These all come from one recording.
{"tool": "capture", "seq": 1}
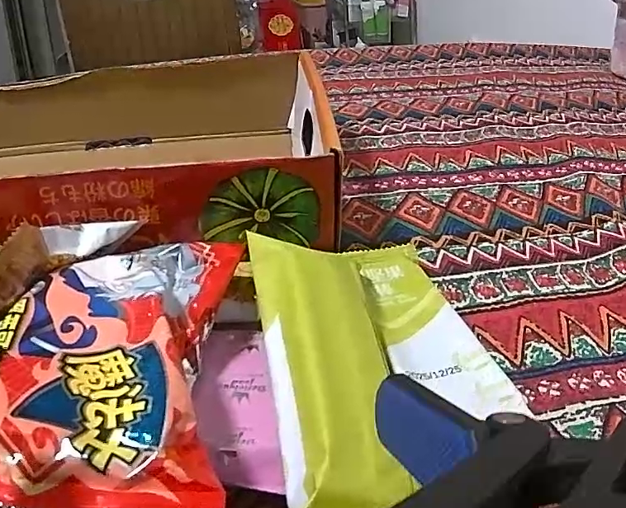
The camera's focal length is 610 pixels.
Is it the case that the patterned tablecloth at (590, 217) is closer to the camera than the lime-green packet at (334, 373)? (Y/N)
N
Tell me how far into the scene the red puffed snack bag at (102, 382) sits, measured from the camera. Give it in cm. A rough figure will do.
It's about 18cm away.
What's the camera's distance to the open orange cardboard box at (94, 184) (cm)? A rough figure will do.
The depth is 28cm.
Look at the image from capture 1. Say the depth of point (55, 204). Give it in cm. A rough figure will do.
Point (55, 204) sits about 28cm away.
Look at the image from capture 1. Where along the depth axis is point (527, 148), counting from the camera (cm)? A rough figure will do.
48cm.
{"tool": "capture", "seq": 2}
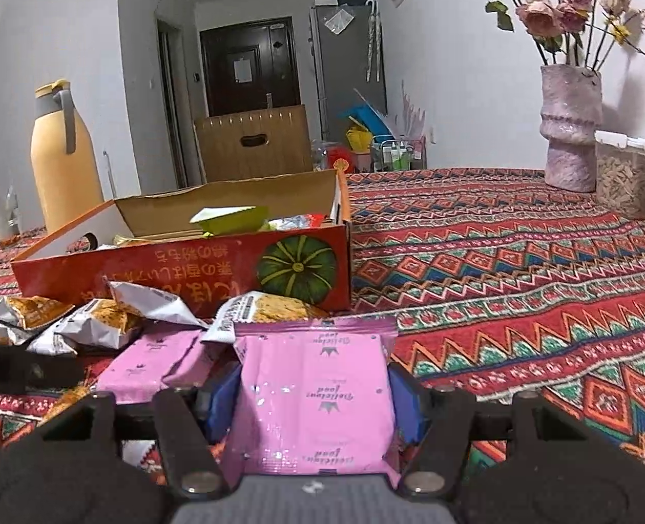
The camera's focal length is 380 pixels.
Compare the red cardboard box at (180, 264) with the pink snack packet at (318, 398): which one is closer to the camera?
The pink snack packet, it seems.
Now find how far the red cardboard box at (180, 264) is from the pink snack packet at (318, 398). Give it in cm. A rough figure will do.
It comes to 19cm.
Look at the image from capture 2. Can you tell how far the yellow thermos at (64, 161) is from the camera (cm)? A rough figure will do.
About 59cm from the camera.
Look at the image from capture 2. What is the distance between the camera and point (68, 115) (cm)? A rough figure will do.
I'd estimate 54cm.
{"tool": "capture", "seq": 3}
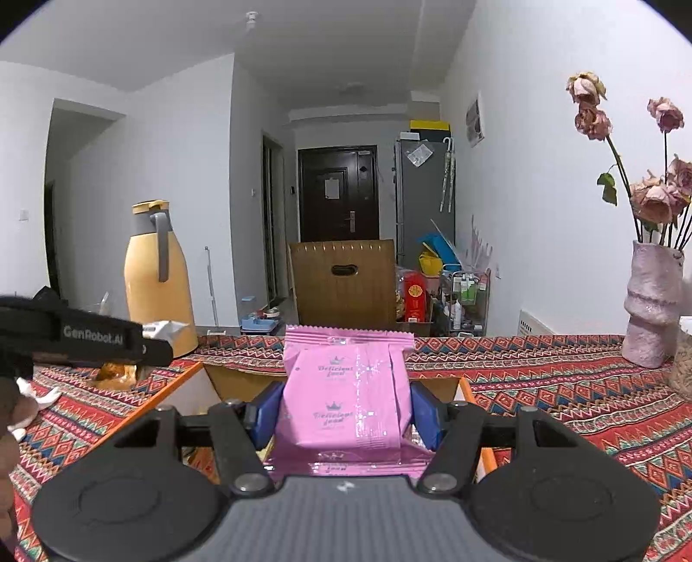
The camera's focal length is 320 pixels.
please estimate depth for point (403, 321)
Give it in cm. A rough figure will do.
Around 177cm.
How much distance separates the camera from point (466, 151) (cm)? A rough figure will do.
Point (466, 151) sits about 224cm away.
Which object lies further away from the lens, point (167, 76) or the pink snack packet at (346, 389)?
My answer is point (167, 76).
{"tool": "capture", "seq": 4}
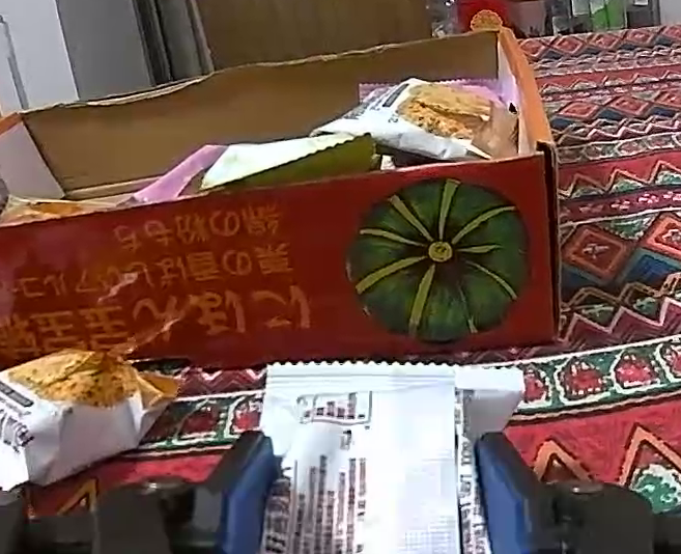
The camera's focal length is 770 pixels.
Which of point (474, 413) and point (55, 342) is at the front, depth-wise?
The closer one is point (474, 413).
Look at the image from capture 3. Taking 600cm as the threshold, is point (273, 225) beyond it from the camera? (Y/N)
N
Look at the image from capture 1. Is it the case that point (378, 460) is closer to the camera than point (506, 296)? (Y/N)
Y
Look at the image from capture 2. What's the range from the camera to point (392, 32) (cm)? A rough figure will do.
Approximately 234cm.
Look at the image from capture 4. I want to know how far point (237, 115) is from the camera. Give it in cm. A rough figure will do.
47cm, roughly.
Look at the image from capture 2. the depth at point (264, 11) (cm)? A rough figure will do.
Estimated at 405cm.
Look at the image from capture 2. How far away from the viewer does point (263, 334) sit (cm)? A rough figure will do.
15cm from the camera.
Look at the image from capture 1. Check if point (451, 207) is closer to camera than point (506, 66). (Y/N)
Y
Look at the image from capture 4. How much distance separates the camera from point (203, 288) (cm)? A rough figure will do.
Depth: 26cm.
